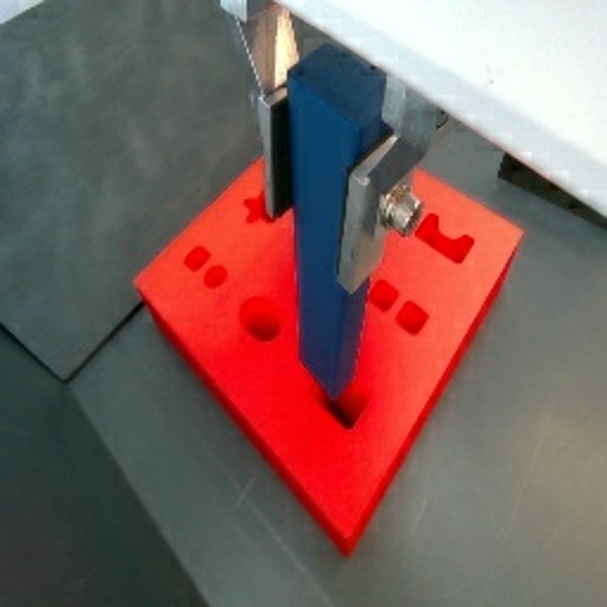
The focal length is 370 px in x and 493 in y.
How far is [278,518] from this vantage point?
10.37 inches

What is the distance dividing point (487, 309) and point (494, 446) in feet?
0.29

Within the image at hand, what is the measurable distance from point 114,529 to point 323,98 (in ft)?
0.75

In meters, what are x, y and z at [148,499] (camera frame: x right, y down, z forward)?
(-0.112, 0.110, 0.279)

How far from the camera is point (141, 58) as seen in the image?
363 millimetres

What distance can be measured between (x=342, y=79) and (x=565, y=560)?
26.2 cm

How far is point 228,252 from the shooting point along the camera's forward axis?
31.7 centimetres

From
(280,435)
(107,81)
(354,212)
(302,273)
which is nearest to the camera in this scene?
(354,212)

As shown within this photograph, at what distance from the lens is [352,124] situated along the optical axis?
11.2 centimetres

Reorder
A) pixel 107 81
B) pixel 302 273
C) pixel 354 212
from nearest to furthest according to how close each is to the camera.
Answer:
pixel 354 212 < pixel 302 273 < pixel 107 81

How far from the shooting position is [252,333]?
31.1 centimetres

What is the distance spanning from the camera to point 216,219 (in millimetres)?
338

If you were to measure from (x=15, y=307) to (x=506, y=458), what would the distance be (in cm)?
40.1

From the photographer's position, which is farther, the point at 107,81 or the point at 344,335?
the point at 107,81

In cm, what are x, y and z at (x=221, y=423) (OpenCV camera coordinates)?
(-6.1, 7.1, 30.1)

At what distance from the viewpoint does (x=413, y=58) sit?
74 mm

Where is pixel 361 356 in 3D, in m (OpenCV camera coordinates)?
(0.045, 0.027, 0.259)

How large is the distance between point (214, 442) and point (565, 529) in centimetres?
24.9

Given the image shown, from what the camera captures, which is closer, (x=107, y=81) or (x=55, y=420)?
(x=55, y=420)

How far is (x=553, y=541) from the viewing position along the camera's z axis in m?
0.24

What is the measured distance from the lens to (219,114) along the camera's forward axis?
1.322 feet

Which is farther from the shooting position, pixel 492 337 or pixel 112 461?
pixel 492 337

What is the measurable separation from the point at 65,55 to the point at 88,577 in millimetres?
326
